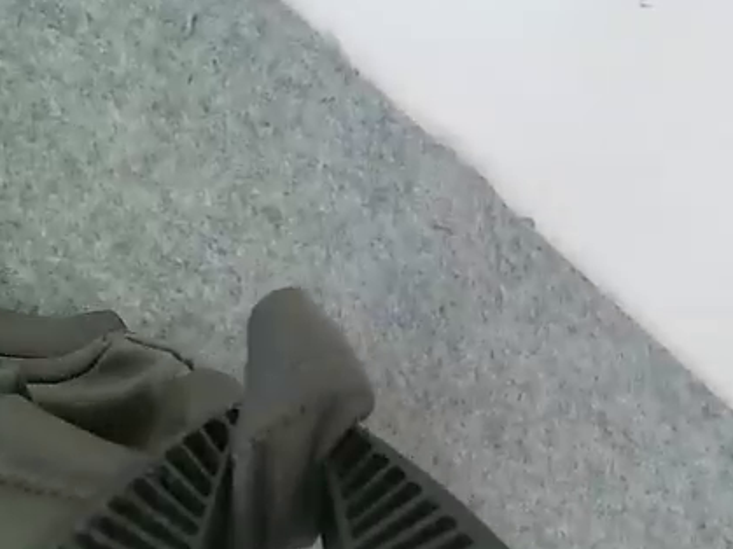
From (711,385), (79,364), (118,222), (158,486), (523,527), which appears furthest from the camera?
(711,385)

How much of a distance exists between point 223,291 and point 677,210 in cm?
22.3

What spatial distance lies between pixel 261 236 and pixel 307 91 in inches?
3.08

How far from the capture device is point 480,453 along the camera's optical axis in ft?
1.258

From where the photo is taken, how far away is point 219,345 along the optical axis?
1.075 feet

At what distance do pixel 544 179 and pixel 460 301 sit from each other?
3.02 inches

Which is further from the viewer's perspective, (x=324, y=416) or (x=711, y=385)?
(x=711, y=385)

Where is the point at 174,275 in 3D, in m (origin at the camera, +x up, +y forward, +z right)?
(0.000, 0.324, -0.080)

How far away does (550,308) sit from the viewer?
1.402 feet

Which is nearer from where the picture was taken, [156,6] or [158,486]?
[158,486]

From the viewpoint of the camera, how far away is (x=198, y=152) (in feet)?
1.122

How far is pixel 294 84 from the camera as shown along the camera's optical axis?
1.231 ft

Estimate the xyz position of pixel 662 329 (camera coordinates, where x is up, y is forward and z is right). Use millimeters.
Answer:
(-32, 456, 169)

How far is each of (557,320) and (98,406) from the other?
0.257 metres

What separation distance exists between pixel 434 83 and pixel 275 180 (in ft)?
0.311

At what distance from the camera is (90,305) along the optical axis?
30.5 centimetres

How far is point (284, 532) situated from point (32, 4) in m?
0.279

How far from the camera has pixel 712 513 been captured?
45.8 cm

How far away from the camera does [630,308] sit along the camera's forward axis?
452mm

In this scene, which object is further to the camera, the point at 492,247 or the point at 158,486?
the point at 492,247

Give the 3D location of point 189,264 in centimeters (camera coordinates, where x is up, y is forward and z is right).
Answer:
(0.4, 32.9, -7.4)

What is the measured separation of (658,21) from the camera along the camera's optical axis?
32.3 cm

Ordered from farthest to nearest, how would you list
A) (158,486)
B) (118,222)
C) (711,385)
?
(711,385)
(118,222)
(158,486)
